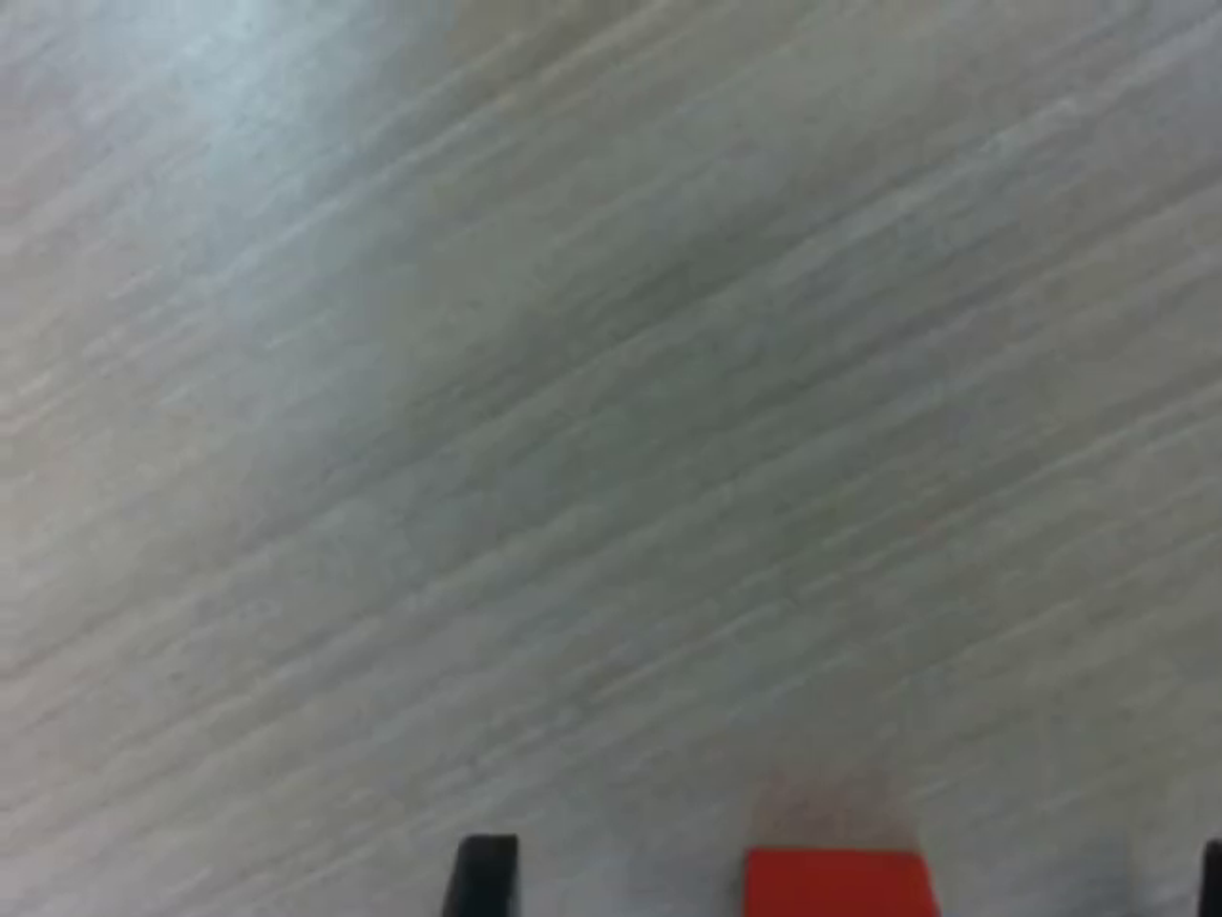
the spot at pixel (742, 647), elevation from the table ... 0 mm.
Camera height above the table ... 161 mm.
